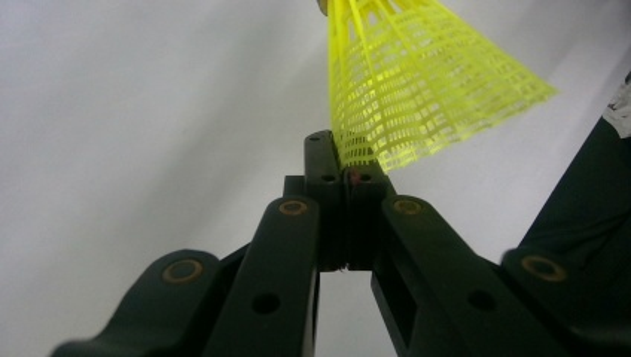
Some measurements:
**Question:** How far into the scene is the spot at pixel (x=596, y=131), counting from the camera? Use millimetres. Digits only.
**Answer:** 267

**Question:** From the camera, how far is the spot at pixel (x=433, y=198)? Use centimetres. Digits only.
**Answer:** 18.5

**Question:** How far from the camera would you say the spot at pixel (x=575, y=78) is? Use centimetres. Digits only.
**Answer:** 20.2

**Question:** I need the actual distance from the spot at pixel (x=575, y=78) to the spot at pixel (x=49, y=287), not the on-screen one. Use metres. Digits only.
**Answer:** 0.307

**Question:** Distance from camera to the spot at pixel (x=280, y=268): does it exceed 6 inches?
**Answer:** no

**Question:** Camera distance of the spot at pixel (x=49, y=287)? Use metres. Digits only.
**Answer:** 0.139

